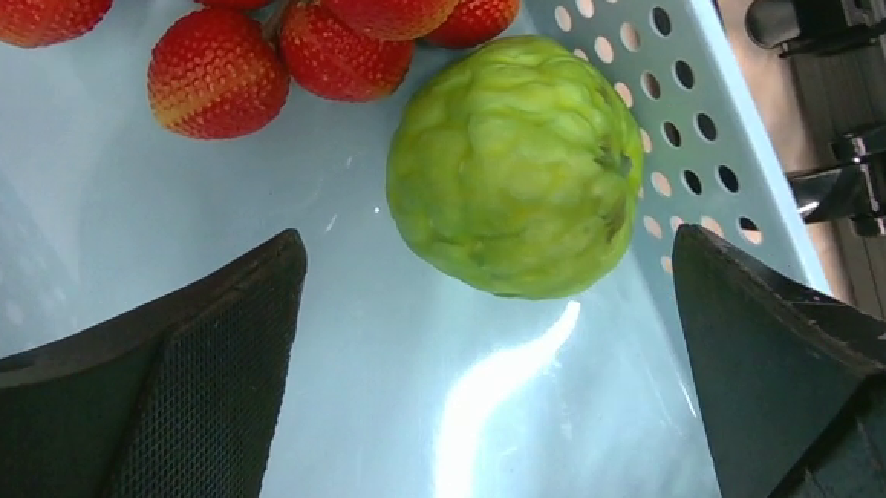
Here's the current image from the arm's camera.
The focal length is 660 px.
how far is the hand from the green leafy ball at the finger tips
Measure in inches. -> 0.8
